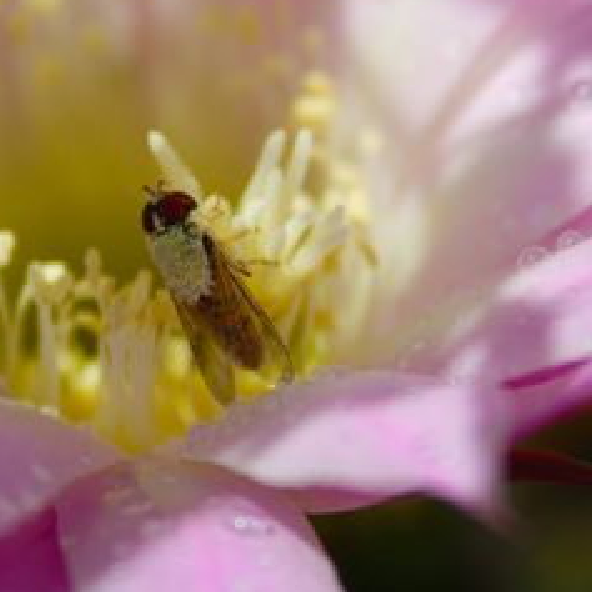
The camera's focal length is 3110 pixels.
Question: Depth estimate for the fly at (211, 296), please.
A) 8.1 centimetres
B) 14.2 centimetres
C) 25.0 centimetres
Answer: B

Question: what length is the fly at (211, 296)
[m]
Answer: 0.011 metres

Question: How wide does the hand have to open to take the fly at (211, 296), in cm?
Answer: 0.4 centimetres

